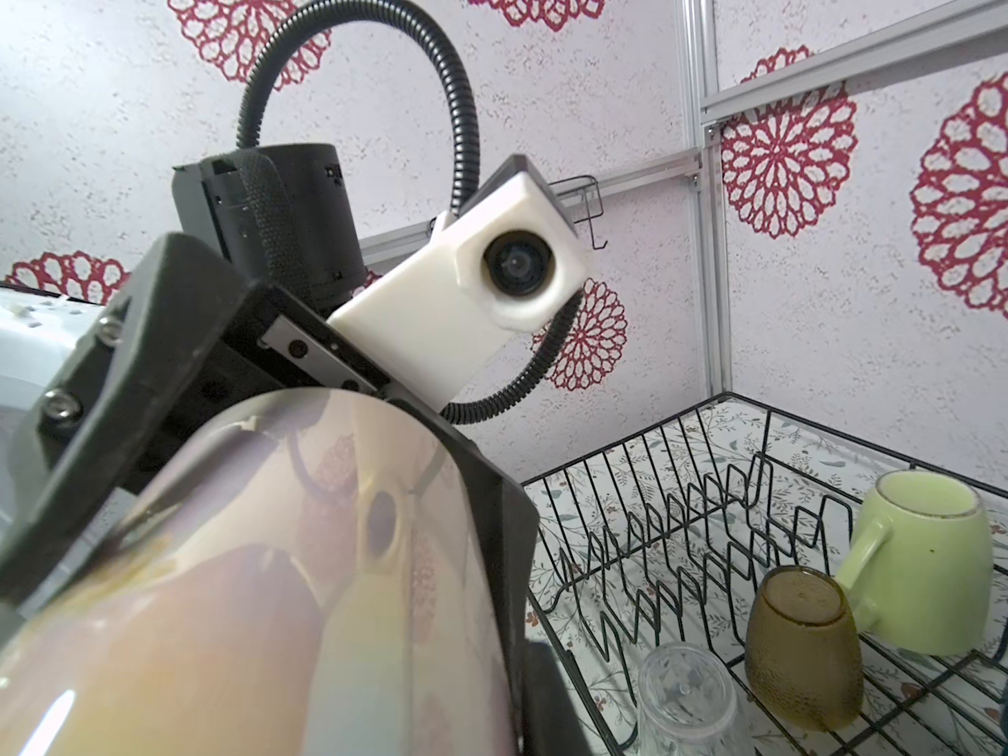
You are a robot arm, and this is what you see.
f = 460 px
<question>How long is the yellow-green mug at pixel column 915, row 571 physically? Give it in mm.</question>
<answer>122 millimeters</answer>
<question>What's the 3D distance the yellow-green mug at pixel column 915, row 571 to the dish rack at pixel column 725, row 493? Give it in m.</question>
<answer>0.246 meters</answer>
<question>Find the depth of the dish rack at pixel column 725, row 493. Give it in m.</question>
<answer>0.564 meters</answer>
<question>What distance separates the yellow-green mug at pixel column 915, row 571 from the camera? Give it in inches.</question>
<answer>12.5 inches</answer>
